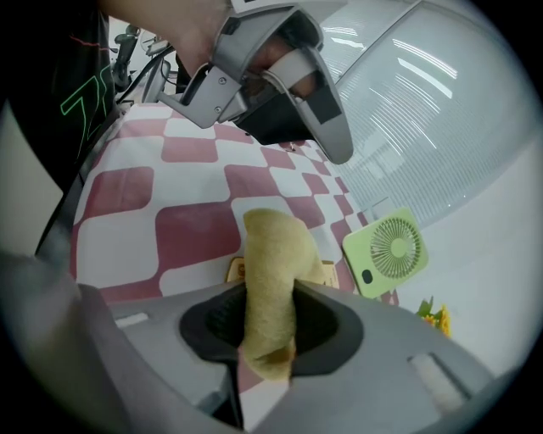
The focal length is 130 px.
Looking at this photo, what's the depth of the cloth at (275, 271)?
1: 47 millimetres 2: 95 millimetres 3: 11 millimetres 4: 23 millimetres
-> 2: 95 millimetres
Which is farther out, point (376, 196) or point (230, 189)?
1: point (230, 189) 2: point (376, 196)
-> 2: point (376, 196)
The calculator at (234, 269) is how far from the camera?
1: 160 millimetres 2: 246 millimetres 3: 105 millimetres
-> 3: 105 millimetres
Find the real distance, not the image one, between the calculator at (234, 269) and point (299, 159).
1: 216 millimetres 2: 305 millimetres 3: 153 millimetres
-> 2: 305 millimetres
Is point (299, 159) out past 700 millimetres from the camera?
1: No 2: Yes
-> 1: No
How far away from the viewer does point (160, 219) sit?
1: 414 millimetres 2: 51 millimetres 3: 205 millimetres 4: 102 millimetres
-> 4: 102 millimetres
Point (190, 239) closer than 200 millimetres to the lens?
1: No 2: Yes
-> 2: Yes
